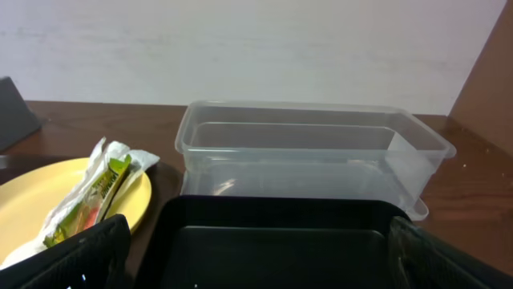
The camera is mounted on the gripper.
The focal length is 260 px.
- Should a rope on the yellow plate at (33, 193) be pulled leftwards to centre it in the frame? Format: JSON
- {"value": "no"}
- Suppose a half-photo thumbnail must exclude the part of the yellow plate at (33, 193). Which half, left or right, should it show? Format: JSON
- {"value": "right"}
